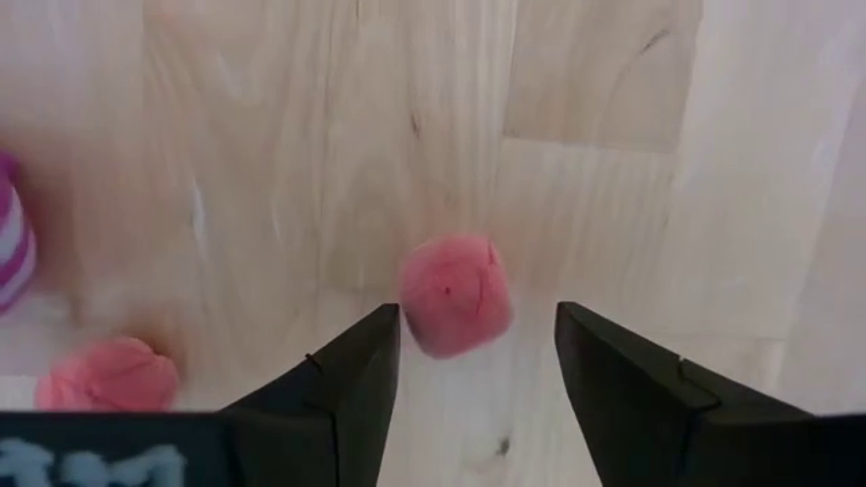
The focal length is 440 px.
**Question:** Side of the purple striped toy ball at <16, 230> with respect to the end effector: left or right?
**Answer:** Left.

